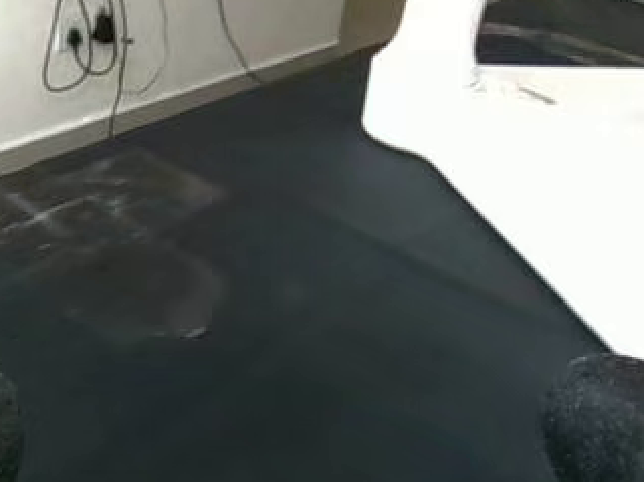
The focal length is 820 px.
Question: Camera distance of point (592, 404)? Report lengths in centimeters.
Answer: 9.6 centimeters

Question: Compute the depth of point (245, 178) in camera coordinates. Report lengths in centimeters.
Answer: 34.5 centimeters

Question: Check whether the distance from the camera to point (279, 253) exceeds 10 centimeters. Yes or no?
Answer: Yes

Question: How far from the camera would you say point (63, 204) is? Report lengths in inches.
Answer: 12.0 inches

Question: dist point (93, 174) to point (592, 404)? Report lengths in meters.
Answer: 0.268 meters

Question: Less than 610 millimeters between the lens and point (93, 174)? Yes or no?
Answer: Yes

